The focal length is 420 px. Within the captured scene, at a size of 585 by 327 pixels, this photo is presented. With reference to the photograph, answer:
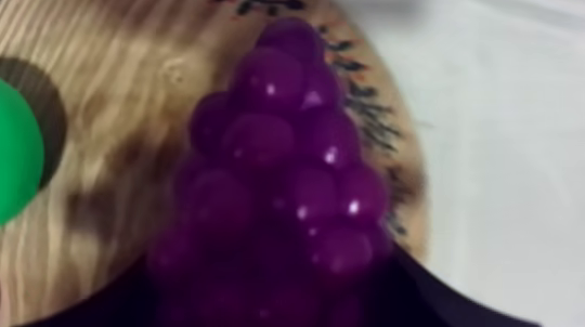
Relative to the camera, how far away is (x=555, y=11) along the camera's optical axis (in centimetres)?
21.3

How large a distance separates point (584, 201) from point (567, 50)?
0.106 m

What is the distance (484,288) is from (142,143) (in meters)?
0.209

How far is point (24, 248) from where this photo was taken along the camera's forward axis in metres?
0.165

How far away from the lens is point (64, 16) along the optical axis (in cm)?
15.2

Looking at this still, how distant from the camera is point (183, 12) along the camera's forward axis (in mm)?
164

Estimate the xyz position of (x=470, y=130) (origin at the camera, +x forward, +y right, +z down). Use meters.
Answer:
(0.209, 0.094, -0.017)

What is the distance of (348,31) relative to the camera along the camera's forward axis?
0.178 m

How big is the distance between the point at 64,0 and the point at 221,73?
0.253 ft

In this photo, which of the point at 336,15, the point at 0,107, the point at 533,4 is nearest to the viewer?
the point at 0,107

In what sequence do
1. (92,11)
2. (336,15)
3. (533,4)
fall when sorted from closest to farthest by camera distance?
(92,11) → (336,15) → (533,4)

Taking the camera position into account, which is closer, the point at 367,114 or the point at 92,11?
the point at 92,11

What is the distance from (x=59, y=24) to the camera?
0.152 meters

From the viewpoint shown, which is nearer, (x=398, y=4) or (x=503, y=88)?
(x=398, y=4)

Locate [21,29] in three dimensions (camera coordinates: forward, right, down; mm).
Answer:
(147, -117, -57)

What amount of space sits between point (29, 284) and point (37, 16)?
12.4 centimetres

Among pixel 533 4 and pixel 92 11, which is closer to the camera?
pixel 92 11

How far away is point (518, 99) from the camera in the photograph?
21.4 cm

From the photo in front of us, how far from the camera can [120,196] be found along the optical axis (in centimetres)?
17.4

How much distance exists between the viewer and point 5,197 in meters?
0.123

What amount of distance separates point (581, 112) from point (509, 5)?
0.300ft

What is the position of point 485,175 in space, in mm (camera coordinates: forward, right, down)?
(216, 107, 7)
